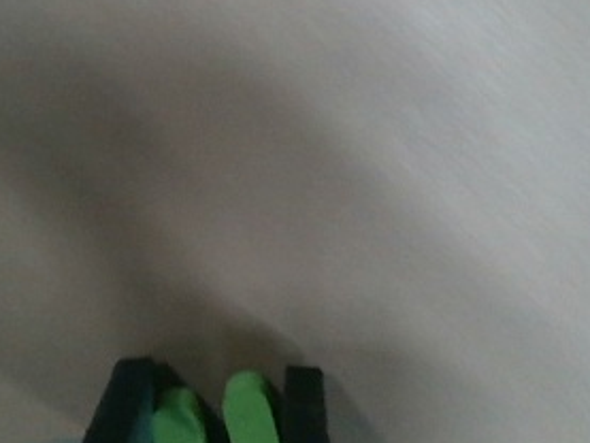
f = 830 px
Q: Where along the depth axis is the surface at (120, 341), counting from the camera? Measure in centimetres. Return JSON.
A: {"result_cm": 16.4}
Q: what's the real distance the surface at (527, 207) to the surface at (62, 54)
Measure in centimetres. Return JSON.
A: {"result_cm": 9.3}
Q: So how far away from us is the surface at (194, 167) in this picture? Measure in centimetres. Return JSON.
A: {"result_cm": 15.7}
